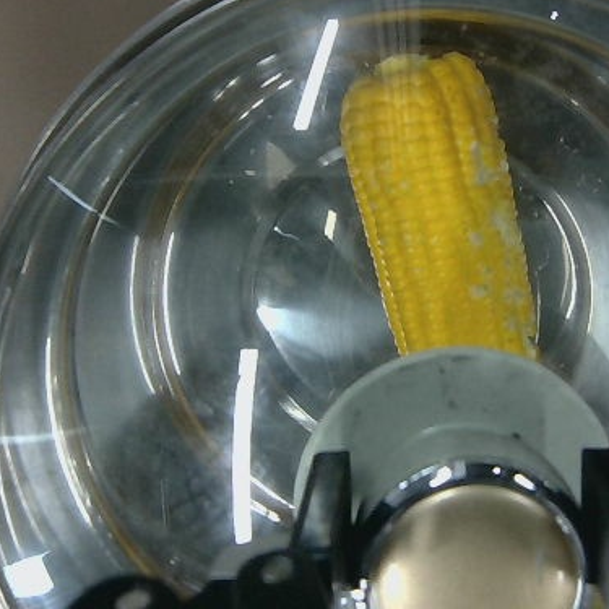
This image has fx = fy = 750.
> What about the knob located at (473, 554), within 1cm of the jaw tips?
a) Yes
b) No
b) No
